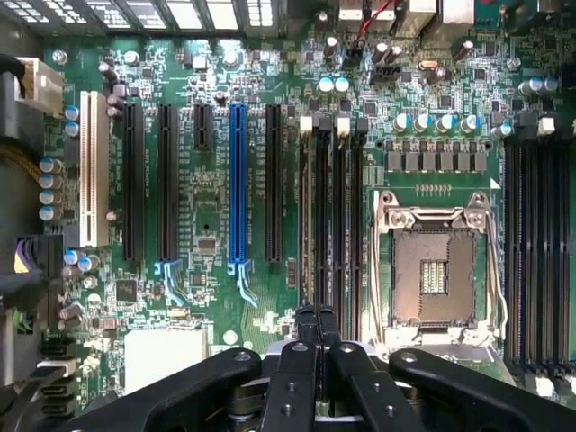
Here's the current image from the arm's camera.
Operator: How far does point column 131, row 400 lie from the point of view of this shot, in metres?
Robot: 0.080 metres
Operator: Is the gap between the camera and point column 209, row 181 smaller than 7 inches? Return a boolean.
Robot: false
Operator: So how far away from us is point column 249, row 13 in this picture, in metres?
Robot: 0.185 metres
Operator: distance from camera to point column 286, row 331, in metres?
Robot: 0.211 metres
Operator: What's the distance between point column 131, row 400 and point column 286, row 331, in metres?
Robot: 0.137 metres
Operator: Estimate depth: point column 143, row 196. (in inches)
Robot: 8.1 inches
